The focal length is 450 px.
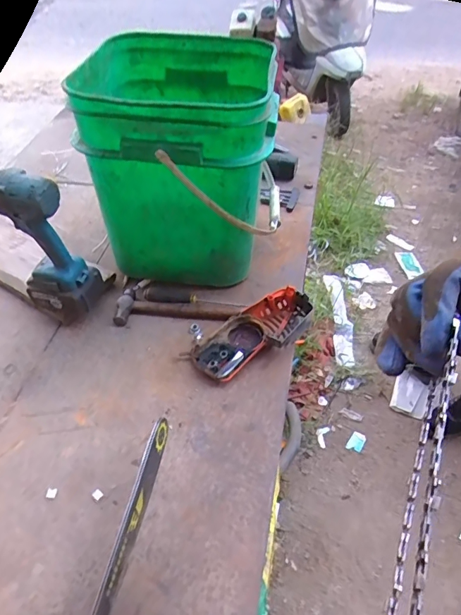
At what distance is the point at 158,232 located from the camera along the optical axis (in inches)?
30.06

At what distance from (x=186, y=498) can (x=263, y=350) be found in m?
0.26

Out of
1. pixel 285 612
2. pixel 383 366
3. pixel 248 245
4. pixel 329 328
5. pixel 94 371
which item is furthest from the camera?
pixel 329 328

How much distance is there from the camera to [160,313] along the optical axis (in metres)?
0.80

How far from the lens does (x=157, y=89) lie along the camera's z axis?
2.979 ft

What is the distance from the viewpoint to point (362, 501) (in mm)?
1402

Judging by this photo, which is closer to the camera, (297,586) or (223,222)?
(223,222)

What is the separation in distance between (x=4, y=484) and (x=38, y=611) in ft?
0.56

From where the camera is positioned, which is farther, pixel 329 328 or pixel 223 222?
pixel 329 328

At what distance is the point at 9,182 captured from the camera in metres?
0.62

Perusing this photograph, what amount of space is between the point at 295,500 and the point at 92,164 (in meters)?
1.15

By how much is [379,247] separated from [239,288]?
68.97 inches

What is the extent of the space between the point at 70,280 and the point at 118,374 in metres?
0.17

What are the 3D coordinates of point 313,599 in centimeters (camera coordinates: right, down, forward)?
(22.6, 79.8, 121.8)

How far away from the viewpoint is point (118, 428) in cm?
66.2

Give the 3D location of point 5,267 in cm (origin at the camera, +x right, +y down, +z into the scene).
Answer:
(-45.0, -8.0, 89.2)

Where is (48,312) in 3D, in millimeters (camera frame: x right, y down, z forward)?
(-330, 10, 813)

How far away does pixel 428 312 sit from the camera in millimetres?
297

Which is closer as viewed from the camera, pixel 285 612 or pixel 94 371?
pixel 94 371

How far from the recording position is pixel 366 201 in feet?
9.10

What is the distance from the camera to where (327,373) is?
5.687 ft

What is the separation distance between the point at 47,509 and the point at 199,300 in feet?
1.33

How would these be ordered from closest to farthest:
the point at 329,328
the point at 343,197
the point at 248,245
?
the point at 248,245 → the point at 329,328 → the point at 343,197
